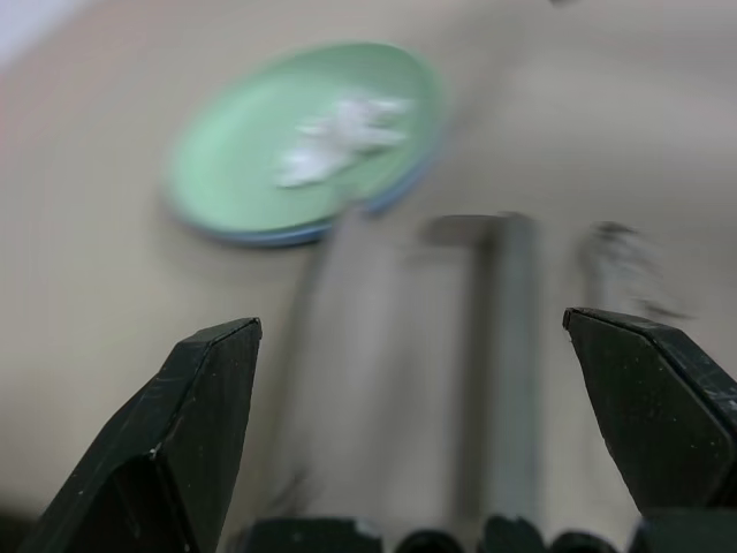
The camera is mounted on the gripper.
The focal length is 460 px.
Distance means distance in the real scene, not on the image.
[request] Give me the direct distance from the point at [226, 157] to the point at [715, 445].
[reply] 311 millimetres
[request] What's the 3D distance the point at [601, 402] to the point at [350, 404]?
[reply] 133 millimetres
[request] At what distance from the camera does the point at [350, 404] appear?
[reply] 207 millimetres
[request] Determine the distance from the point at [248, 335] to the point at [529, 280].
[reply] 144 millimetres
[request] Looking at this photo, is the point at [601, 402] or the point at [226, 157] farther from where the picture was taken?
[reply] The point at [226, 157]
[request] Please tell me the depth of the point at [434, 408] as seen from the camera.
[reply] 198 millimetres
